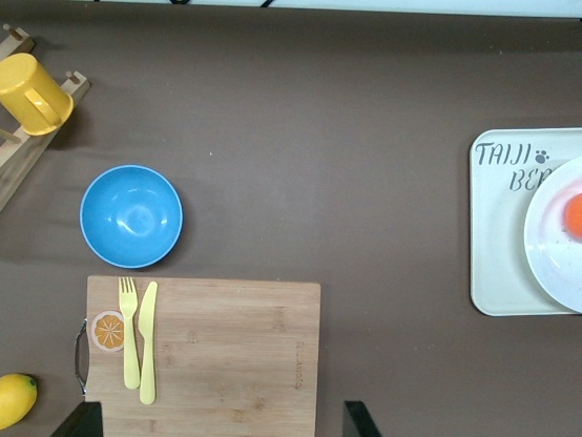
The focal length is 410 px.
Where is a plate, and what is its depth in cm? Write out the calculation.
Position in the image: (551, 253)
Endpoints: (552, 171), (552, 298)
Apparent size = 298 − 171 = 127 px
Physical size ≈ 18.2 cm
Distance from the camera = focal length × physical size ÷ apparent size = 410 × 18.2 ÷ 127 = 58.8 cm
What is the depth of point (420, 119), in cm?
58.4
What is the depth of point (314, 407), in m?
0.581
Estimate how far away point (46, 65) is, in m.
0.583
